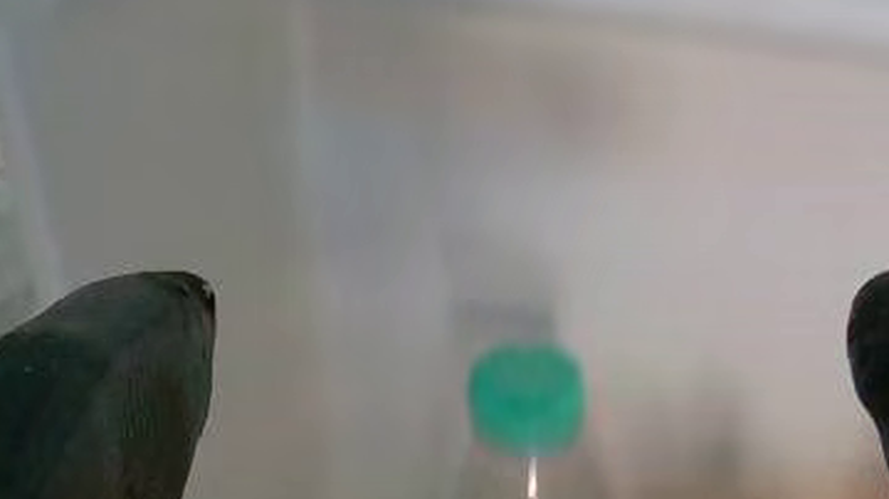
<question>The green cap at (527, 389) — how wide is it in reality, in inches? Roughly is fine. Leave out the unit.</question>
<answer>1</answer>
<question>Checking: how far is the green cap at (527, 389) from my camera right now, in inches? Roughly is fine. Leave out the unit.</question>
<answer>9</answer>
